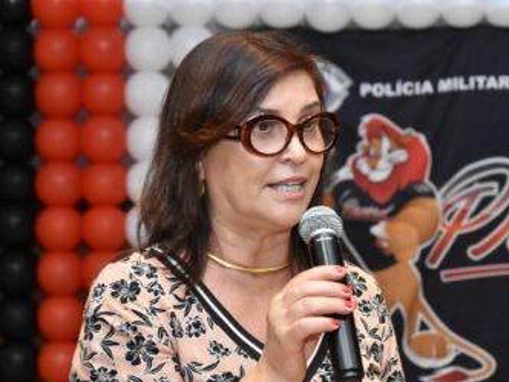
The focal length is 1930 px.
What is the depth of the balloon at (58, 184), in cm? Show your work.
Edge pixels: (34, 184), (81, 184)
True span ≈ 13.6 cm
Span in the image = 81 − 34 = 47 px
Distance = focal length × true span ÷ span in the image = 1930 × 13.6 ÷ 47 = 558.5 cm
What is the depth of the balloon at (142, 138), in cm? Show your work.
Edge pixels: (142, 116), (142, 160)
True span ≈ 9.3 cm
Span in the image = 160 − 116 = 44 px
Distance = focal length × true span ÷ span in the image = 1930 × 9.3 ÷ 44 = 407.9 cm
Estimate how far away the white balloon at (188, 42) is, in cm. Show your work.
Edge pixels: (171, 62), (208, 28)
True span ≈ 11.9 cm
Span in the image = √((208 − 171)² + (62 − 28)²) = 50 px
Distance = focal length × true span ÷ span in the image = 1930 × 11.9 ÷ 50 = 459.3 cm
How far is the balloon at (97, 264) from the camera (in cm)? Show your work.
Edge pixels: (117, 251), (84, 287)
True span ≈ 11.4 cm
Span in the image = √((117 − 84)² + (287 − 251)²) = 49 px
Distance = focal length × true span ÷ span in the image = 1930 × 11.4 ÷ 49 = 449.0 cm
